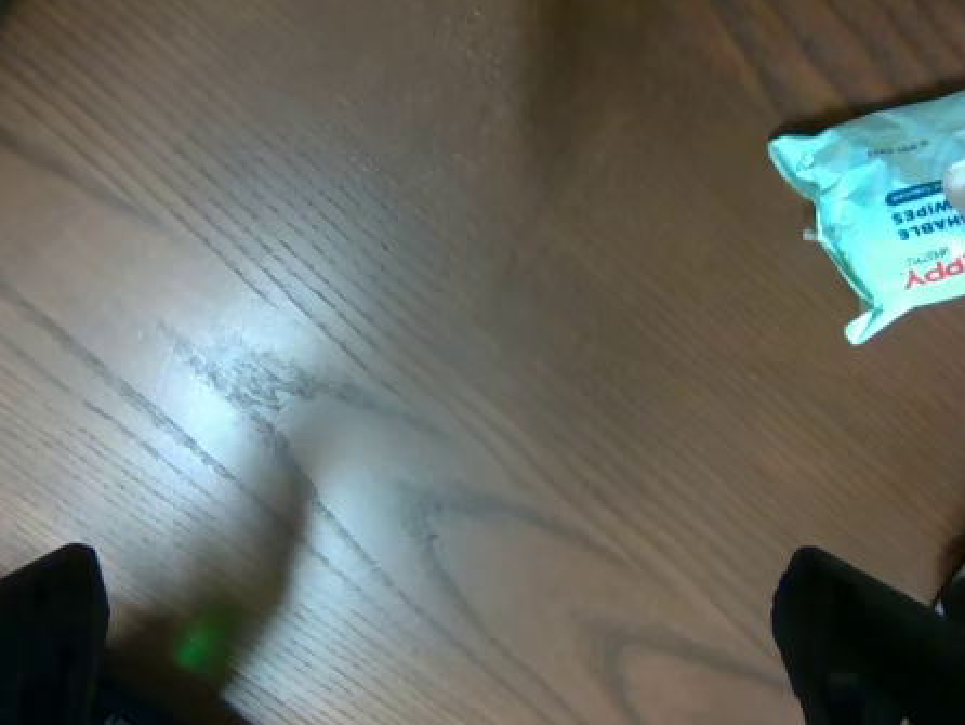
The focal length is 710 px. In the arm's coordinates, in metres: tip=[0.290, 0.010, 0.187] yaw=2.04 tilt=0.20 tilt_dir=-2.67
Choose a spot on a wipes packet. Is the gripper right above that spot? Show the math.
Wipes packet: at (920, 252)
Spot straight below the gripper: (435, 297)
Gap right in the image ≈ 0.165 m
Gap up in the image ≈ 0.026 m
Image right, in the arm's axes = (cos(yaw), sin(yaw)) = (cos(2.04), sin(2.04)) = (-0.452, 0.892)
Image up, in the arm's axes = (-sin(yaw), cos(yaw)) = (-0.892, -0.452)
Move = gap right · image right + gap up · image up = 0.165 · (-0.452, 0.892) + 0.026 · (-0.892, -0.452) = (-0.098, 0.135) m
New position = tip + move = (0.290, 0.010) + (-0.098, 0.135) = (0.192, 0.145) m
Distance to move = √((-0.098)² + 0.135²) = 0.167 m
Lined up (within 0.02 m)? 0.167 ≥ 0.02, so no
